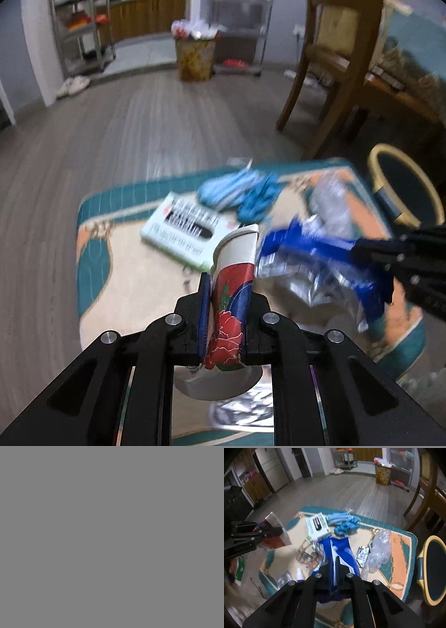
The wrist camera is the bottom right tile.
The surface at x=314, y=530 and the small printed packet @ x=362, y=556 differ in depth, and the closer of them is the small printed packet @ x=362, y=556.
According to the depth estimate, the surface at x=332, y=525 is 29 centimeters from the camera.
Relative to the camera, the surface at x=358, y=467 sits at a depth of 150 centimeters.
